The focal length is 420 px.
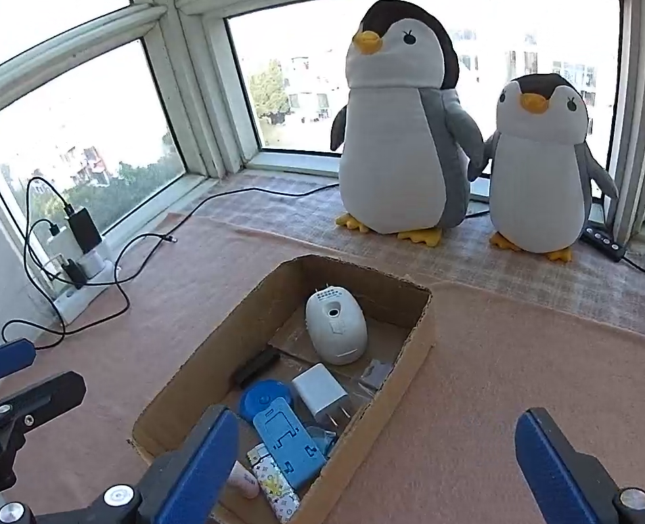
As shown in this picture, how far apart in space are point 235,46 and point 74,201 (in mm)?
400

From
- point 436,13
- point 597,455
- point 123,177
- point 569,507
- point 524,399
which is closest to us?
point 569,507

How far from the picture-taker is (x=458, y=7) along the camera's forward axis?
1.459ft

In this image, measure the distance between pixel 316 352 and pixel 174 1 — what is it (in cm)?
66.0

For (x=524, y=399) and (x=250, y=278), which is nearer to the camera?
(x=524, y=399)

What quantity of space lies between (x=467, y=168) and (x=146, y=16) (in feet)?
1.96

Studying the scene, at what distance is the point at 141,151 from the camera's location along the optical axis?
0.74m

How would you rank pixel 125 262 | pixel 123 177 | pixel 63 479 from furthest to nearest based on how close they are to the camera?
1. pixel 123 177
2. pixel 125 262
3. pixel 63 479

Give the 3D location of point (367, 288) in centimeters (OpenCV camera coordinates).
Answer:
(4.5, 2.6, 41.7)

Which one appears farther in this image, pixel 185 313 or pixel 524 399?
pixel 185 313

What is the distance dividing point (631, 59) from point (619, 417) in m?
0.37

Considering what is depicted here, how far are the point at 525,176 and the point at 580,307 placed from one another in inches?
6.15

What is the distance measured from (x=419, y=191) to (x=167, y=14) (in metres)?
0.56

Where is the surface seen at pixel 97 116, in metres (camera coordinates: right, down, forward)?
(-0.405, -0.263, 0.636)

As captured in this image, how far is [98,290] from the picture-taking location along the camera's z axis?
0.60m

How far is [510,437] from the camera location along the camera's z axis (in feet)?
0.98

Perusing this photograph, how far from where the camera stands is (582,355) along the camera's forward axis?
33.7cm

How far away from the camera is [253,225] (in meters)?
0.66

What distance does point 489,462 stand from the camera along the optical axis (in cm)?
28.6

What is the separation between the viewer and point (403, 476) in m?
0.30

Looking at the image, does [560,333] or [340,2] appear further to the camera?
[340,2]

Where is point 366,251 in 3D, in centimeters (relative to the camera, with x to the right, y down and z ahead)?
(5.6, -1.4, 53.8)

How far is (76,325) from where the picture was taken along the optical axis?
0.56m
